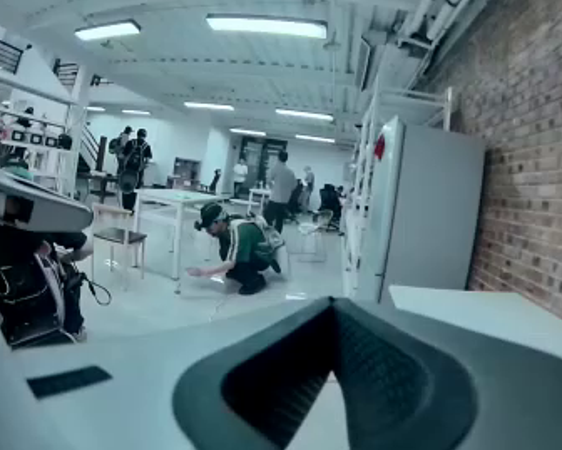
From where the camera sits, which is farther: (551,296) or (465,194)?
(465,194)

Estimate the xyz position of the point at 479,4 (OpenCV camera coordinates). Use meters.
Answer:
(1.342, -1.548, 1.000)

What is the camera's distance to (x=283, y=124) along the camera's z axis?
12.939 feet

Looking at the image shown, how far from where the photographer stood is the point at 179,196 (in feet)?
8.414

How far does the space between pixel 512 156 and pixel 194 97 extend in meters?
4.580

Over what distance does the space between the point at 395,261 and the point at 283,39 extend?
3045 millimetres

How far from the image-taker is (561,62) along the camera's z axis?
0.479m

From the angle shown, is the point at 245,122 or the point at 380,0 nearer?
the point at 380,0

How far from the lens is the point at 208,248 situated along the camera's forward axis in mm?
3534

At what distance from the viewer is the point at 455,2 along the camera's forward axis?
1002 millimetres

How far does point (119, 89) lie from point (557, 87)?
19.870 feet

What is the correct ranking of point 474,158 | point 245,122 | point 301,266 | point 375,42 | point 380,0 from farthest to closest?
point 245,122
point 301,266
point 375,42
point 380,0
point 474,158

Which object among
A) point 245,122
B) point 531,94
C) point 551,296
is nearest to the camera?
point 551,296

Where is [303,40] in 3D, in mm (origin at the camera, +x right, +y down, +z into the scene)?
(192, -2313, 2687)

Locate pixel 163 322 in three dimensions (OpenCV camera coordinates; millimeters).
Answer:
(-856, 704, 1812)

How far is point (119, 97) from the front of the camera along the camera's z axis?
432.1cm

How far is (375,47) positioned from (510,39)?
5.136 feet

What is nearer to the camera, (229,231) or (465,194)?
(465,194)

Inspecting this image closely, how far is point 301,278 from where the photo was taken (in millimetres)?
2959

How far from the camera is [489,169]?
1.085m

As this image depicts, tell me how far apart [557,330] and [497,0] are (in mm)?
1850

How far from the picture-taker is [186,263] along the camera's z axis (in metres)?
2.954

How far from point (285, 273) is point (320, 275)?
0.452 metres
